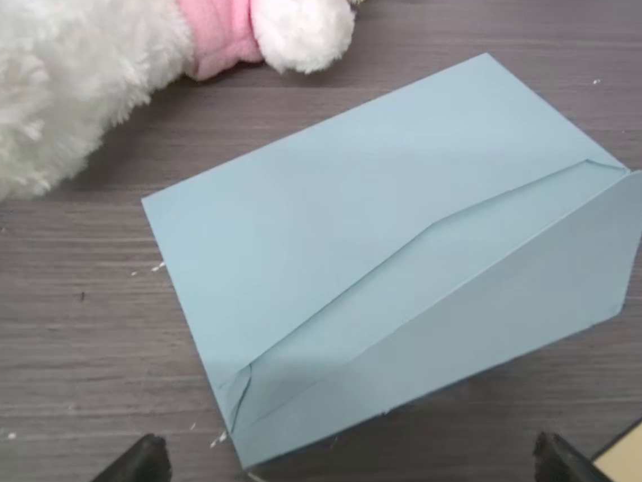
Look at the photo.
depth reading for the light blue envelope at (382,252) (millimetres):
161
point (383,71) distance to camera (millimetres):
225
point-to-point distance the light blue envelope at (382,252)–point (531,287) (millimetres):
63
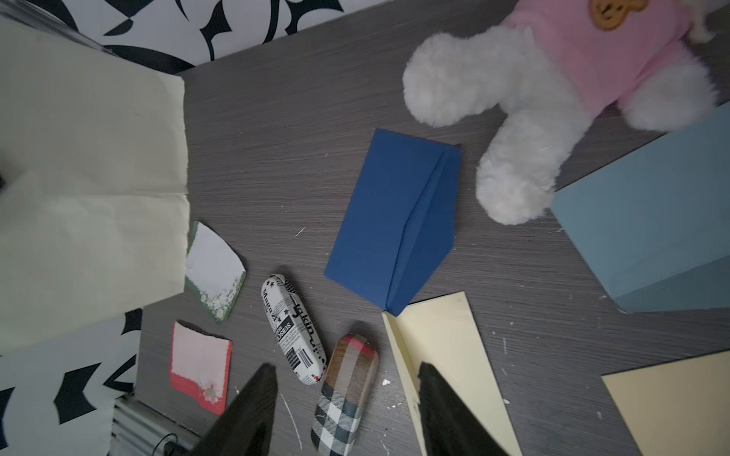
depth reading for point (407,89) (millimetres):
241
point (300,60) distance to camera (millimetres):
450
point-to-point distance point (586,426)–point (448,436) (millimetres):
304
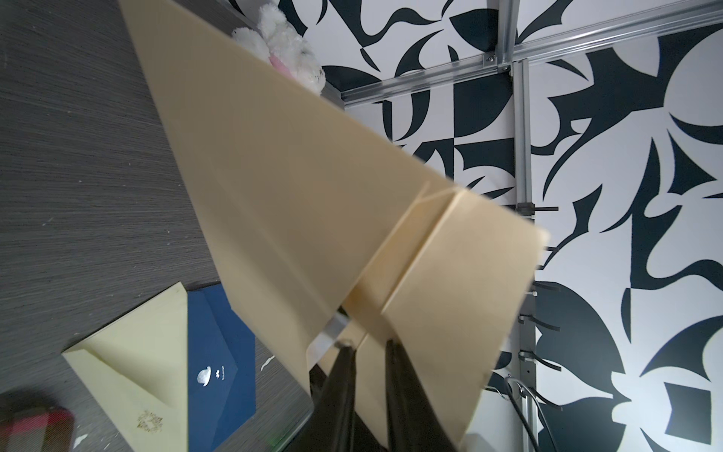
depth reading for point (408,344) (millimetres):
90
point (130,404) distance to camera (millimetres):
267
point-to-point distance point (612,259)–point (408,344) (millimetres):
652
